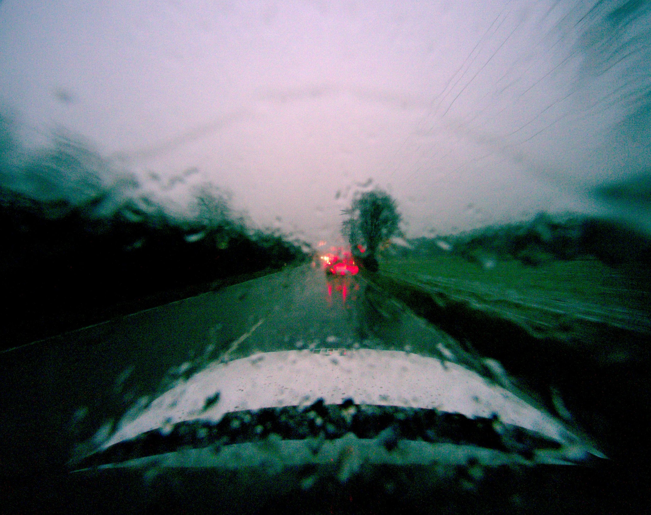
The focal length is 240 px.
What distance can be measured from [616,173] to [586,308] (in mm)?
2194

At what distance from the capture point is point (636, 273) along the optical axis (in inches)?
143

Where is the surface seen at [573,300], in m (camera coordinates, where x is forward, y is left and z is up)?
(4.26, -4.26, -0.76)

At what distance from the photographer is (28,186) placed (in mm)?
8626

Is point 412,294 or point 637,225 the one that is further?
point 412,294

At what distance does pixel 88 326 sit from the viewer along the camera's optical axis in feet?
18.5

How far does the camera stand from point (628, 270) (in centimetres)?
369

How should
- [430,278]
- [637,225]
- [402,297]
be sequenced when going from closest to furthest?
[637,225] < [402,297] < [430,278]

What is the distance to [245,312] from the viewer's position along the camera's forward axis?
6.78 metres

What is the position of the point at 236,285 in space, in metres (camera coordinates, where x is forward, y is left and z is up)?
(14.12, 5.40, -1.67)

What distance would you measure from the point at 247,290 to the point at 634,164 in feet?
39.0

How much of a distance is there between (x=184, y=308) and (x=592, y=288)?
9804 mm

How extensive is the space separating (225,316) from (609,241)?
801cm

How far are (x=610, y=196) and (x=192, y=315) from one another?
9483mm

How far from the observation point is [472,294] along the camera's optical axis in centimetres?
1798

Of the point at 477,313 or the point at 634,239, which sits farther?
the point at 477,313

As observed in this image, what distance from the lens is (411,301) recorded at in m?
8.17

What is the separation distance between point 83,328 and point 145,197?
8.98 metres

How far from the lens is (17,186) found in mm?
8624

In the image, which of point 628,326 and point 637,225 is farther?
point 628,326

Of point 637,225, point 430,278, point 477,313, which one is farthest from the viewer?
point 430,278

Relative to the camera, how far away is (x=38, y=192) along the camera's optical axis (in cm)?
855

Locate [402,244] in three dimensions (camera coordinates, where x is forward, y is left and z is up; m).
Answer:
(15.18, -4.51, 0.74)
